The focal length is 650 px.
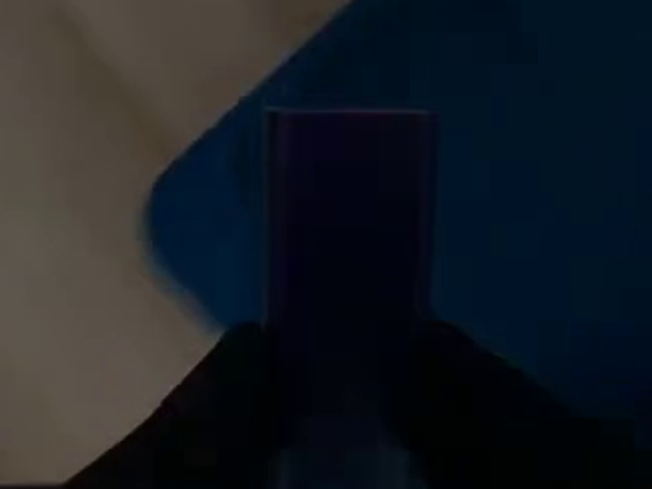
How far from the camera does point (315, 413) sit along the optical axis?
0.09m

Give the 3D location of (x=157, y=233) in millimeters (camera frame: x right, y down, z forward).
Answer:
(-54, -4, 206)

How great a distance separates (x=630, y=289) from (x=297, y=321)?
0.577 feet

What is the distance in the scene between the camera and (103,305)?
0.21 meters

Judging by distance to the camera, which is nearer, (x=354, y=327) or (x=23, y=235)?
(x=354, y=327)

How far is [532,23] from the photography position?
0.20 metres

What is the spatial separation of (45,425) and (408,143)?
7.78 inches

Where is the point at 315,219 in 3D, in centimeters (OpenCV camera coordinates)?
(-0.1, -0.3, 8.6)

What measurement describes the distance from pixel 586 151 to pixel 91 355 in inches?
7.03

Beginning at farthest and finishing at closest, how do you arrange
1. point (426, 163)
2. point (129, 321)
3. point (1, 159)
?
point (129, 321) > point (1, 159) > point (426, 163)

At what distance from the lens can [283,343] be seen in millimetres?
89

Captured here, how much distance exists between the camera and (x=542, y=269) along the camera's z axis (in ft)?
0.73

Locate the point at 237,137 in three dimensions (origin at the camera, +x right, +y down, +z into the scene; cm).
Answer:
(-2.7, -3.3, 19.8)

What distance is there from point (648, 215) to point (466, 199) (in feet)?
0.20

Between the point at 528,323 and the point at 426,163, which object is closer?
the point at 426,163

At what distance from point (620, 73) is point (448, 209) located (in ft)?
0.22

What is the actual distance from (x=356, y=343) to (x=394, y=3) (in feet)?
0.44

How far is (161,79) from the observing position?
7.66 inches

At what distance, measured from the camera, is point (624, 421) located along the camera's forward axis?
0.24 metres

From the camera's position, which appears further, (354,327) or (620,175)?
(620,175)

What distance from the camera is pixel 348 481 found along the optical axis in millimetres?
96

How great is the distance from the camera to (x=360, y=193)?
8.5 cm

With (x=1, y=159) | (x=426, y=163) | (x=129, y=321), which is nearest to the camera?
(x=426, y=163)
